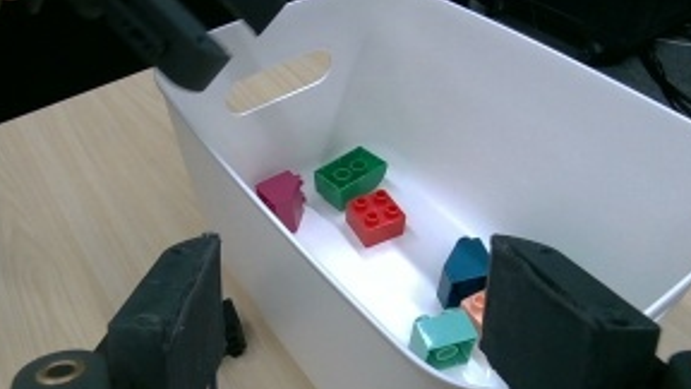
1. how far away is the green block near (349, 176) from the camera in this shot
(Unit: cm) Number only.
39.4
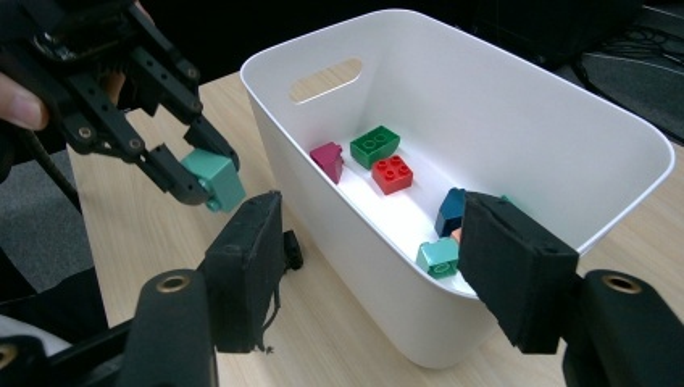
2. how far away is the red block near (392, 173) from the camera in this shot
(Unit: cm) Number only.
35.8
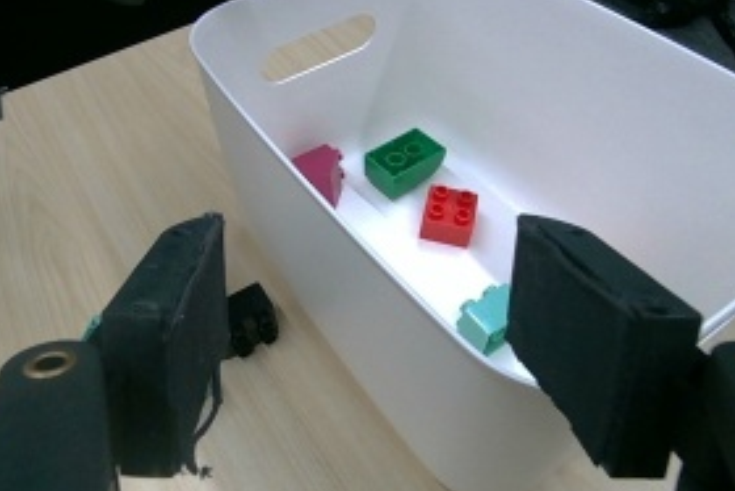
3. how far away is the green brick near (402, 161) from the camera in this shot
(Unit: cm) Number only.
38.9
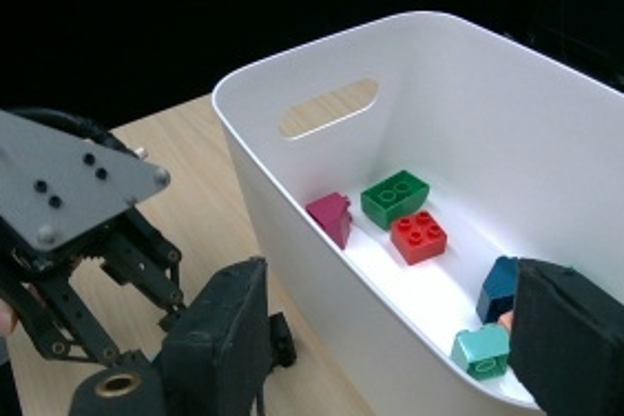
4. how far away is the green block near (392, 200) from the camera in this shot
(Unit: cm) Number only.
38.4
